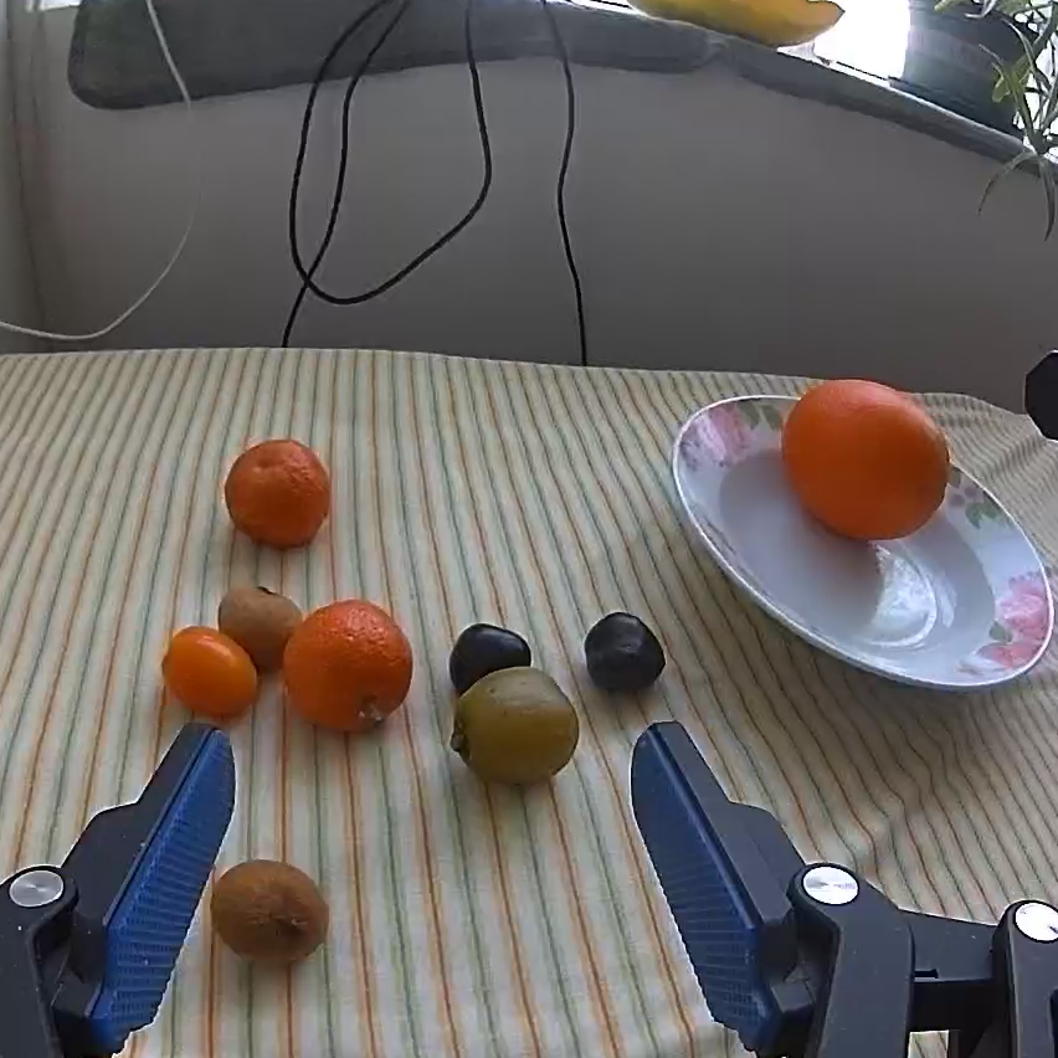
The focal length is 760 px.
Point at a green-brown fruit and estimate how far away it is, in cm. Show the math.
Pixel: (513, 723)
Edge pixels: (470, 768), (560, 688)
Apparent span = √((560 − 470)² + (768 − 688)²) = 120 px
Actual span ≈ 3.2 cm
Depth = focal length × actual span ÷ apparent span = 760 × 3.2 ÷ 120 = 20.3 cm
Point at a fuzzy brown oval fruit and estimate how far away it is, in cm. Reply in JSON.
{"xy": [272, 914], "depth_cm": 15.1}
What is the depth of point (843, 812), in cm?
19.7
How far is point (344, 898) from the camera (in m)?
0.175
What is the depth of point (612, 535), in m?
0.292
